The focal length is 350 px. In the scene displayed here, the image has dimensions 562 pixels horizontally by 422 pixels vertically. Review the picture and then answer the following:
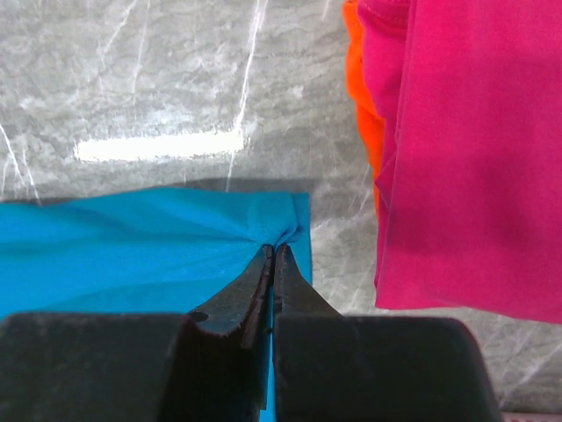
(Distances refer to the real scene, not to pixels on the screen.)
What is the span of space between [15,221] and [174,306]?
0.137 metres

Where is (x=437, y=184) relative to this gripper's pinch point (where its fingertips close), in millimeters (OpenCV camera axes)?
(79, -31, 20)

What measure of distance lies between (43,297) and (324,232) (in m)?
0.229

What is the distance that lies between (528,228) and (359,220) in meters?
0.101

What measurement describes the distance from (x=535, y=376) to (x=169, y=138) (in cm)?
32.4

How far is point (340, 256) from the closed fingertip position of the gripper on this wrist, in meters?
0.112

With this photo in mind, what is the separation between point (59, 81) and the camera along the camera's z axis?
24.2cm

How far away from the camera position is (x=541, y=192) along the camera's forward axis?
16.7 centimetres

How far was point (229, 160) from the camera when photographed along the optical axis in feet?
0.799

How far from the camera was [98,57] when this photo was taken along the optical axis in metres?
0.236

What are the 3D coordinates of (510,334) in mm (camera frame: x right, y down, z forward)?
(165, 93, 254)

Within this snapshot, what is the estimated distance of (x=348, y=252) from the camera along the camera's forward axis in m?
0.251

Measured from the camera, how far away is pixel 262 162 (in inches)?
9.51

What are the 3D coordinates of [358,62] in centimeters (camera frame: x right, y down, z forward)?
(4.1, -8.6, 20.2)

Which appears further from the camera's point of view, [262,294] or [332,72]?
[332,72]

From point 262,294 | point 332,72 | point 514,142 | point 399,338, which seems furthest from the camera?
point 332,72

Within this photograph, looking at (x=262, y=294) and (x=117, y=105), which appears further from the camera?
(x=117, y=105)

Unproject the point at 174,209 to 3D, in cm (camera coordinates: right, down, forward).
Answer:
(-8.0, 0.0, 24.4)

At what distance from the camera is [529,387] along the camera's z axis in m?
0.262

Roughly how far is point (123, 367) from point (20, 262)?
0.302 m

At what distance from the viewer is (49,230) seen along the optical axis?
259mm

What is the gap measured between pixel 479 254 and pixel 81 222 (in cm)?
26.6

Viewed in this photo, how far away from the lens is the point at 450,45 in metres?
0.153

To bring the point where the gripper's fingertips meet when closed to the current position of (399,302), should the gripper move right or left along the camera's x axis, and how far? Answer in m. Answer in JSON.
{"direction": "right", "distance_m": 0.072}

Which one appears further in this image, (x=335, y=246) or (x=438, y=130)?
(x=335, y=246)

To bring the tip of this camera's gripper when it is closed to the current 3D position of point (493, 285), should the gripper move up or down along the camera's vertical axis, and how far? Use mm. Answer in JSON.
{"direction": "down", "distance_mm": 22}

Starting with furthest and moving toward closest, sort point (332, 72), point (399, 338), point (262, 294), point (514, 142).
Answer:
point (332, 72) → point (514, 142) → point (262, 294) → point (399, 338)
